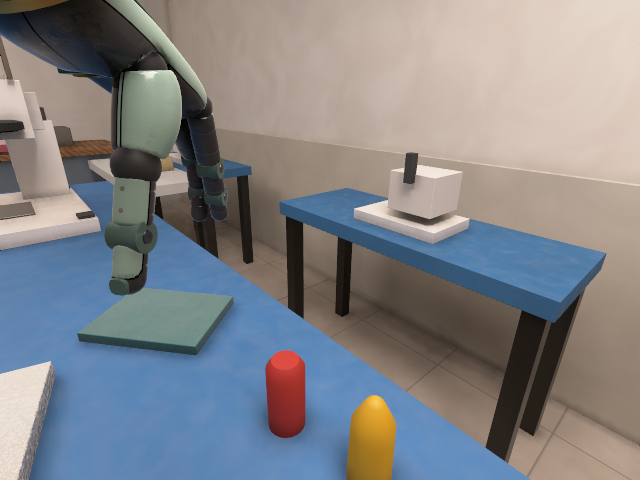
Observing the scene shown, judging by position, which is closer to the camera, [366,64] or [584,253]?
[584,253]

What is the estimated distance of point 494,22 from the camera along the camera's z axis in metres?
1.439

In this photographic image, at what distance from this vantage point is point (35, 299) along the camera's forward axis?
0.802 m

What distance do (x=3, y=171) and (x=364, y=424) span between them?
9.900 feet

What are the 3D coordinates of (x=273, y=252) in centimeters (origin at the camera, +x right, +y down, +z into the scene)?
(-39.5, 10.6, 295.0)

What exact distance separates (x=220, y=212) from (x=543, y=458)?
5.172ft

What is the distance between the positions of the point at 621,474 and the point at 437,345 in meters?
0.805

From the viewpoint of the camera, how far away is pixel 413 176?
116.3cm

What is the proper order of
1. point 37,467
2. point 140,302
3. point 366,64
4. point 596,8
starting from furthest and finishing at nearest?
point 366,64 > point 596,8 > point 140,302 > point 37,467

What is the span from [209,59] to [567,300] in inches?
136.83

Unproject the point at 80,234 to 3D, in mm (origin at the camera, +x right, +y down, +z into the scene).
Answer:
(-817, -19, 1184)

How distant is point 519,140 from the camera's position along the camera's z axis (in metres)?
1.472

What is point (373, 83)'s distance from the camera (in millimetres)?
1959

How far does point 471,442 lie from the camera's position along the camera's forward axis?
47.7 cm

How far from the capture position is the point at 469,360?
1.737 m

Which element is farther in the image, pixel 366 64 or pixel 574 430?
pixel 366 64

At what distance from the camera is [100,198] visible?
5.337ft

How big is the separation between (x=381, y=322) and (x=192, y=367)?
5.119 feet

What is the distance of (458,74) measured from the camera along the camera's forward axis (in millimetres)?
1597

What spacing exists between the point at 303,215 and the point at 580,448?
4.548 feet

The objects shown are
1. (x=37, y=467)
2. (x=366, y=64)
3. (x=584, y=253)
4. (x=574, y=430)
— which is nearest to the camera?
(x=37, y=467)

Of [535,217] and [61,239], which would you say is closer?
[61,239]

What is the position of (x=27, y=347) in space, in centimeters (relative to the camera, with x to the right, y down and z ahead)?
(-54.6, 20.1, 64.7)
